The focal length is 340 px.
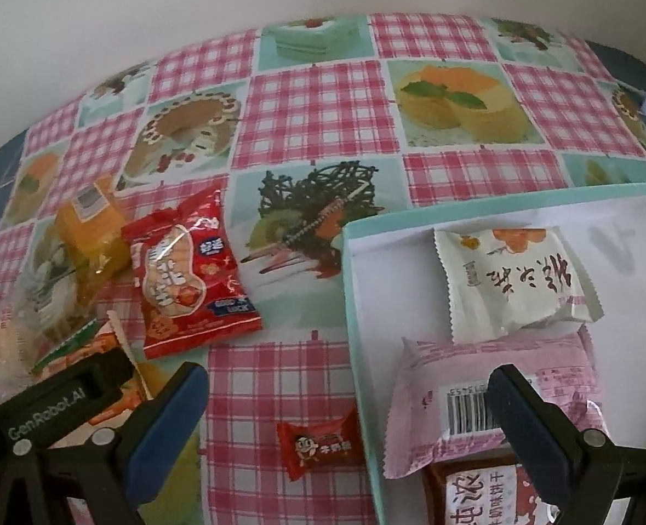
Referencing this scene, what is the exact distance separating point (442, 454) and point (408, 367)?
0.136ft

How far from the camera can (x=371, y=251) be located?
0.179 metres

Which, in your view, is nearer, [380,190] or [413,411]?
[413,411]

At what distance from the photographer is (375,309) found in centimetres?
16.9

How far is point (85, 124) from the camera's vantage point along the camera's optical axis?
0.309 m

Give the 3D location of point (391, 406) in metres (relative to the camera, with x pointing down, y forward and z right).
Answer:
(0.060, 0.129, 0.028)

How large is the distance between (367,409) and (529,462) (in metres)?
0.075

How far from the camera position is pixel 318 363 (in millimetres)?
165

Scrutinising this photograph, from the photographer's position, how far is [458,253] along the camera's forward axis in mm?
164

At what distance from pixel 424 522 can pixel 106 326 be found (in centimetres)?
19.4

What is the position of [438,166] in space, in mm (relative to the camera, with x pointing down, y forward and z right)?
(-64, 210, 76)

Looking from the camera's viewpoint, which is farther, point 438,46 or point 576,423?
point 438,46

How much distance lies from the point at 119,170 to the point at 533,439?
1.109 feet

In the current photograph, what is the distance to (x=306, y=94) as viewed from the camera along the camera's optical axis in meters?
0.262

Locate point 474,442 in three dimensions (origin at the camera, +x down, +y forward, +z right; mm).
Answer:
(66, 102, 54)

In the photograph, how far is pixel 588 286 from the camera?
138 mm

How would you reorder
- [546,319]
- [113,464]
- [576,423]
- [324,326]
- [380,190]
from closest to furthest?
[113,464]
[576,423]
[546,319]
[324,326]
[380,190]

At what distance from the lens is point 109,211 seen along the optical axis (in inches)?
7.54

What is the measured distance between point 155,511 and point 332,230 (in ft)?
0.658

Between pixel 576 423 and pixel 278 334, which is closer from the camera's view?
pixel 576 423

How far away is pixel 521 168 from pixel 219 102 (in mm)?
258

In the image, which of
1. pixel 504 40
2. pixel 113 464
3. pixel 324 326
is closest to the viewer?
pixel 113 464

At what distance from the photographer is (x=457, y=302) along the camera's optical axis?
0.151 meters
